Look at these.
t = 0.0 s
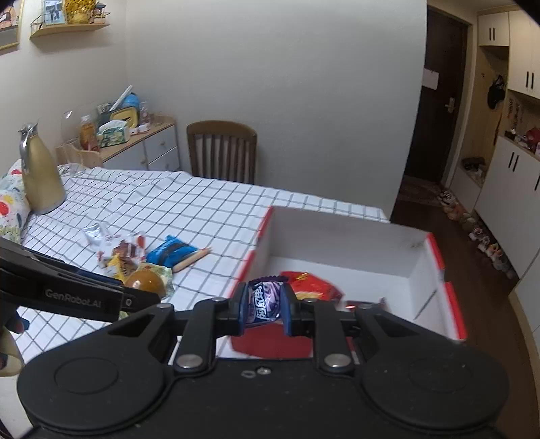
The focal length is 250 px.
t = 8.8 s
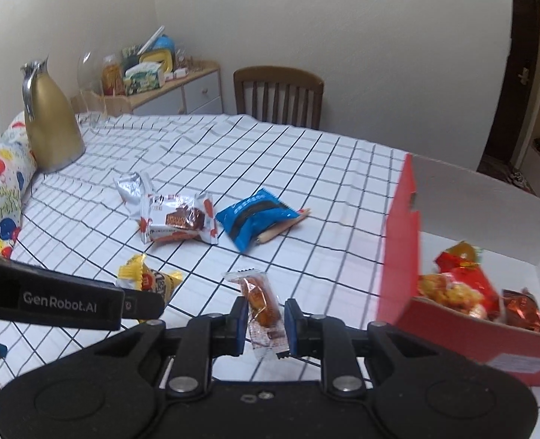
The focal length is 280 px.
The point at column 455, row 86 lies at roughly thirty-three inches from the camera.
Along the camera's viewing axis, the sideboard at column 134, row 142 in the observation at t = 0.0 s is thirty-seven inches out.
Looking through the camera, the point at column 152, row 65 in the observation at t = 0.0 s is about forty-two inches away.
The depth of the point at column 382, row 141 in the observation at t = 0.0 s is forty-two inches.
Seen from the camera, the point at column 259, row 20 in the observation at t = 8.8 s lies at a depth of thirty-seven inches.
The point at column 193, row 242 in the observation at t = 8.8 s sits thirteen inches from the camera.
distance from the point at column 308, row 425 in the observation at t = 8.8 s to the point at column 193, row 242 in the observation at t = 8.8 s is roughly twelve inches
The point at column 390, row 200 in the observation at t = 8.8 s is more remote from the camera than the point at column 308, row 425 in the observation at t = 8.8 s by thirteen inches.
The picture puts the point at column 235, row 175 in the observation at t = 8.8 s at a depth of seventeen inches.
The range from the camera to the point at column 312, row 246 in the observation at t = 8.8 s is twelve inches.
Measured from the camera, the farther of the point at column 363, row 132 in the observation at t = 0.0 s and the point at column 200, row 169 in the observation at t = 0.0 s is the point at column 200, row 169 in the observation at t = 0.0 s.
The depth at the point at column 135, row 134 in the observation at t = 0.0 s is forty-one inches.
